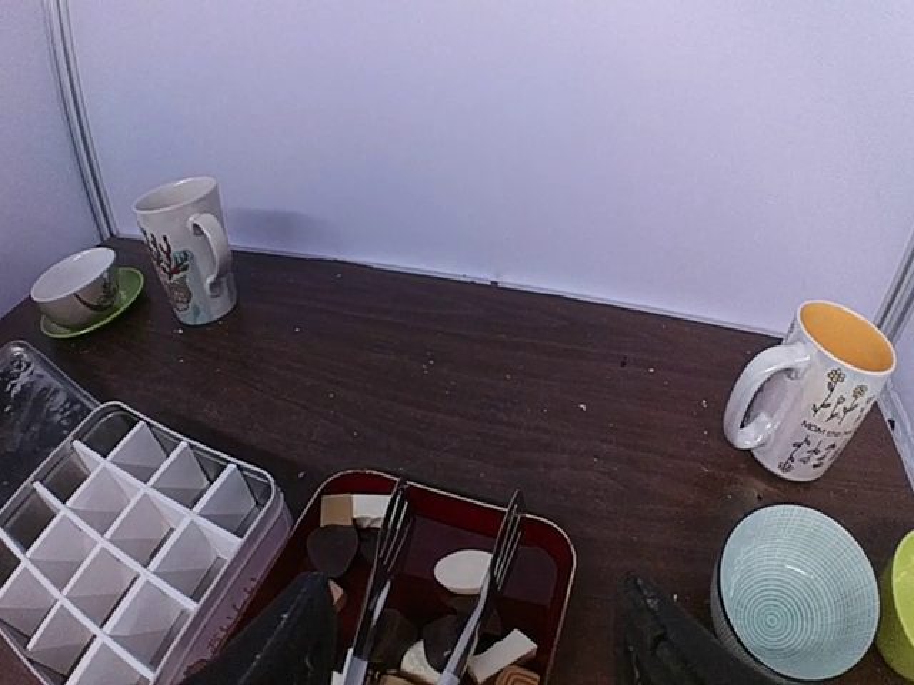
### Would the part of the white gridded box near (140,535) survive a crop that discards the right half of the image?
yes

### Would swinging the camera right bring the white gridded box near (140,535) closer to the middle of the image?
no

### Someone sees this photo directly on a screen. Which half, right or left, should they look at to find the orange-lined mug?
right

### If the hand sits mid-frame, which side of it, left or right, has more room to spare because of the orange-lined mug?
left

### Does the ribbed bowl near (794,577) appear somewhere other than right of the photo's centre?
no

